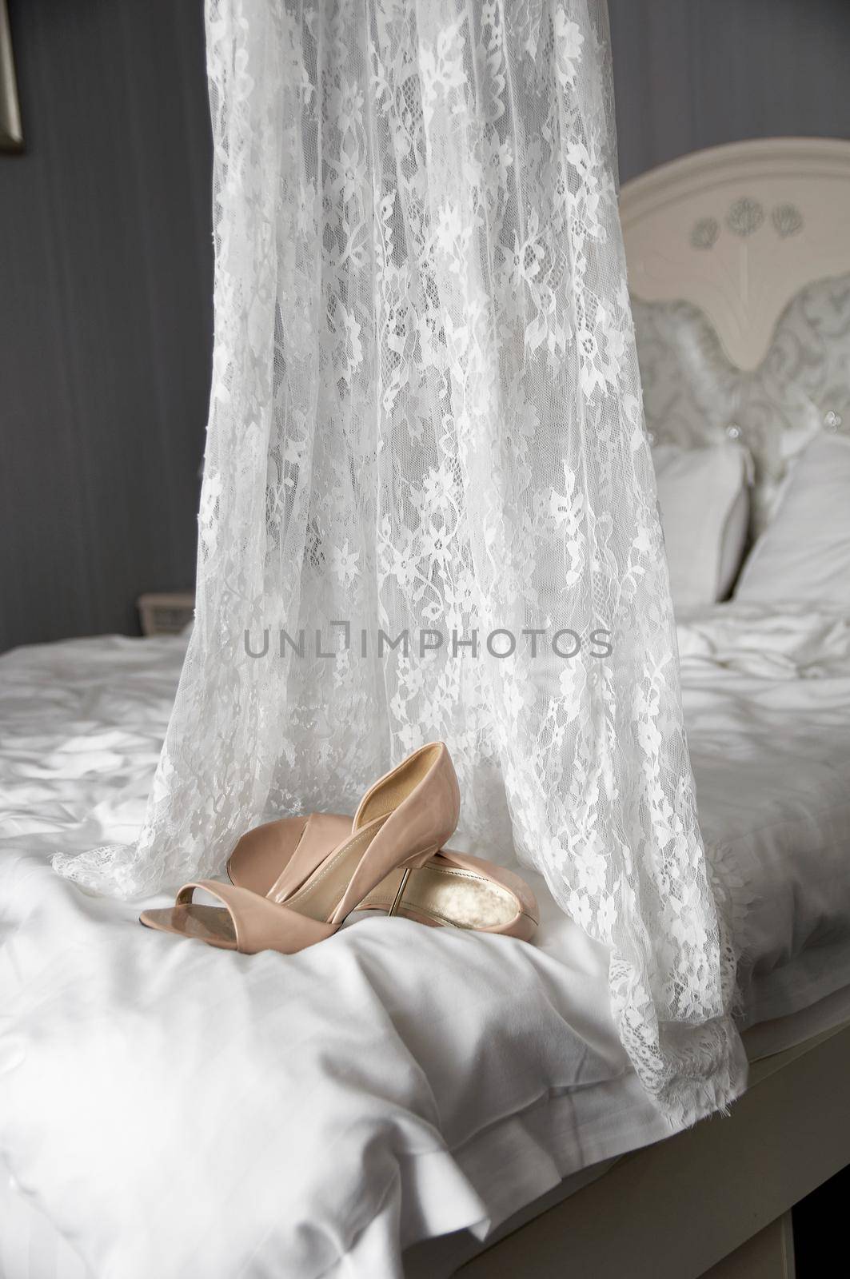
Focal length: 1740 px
Query: How far away does the nude high heel shoe located at x=332, y=875 sit from the point where this was shot?
1. 119.0 cm
2. 65.6 cm
Result: 1
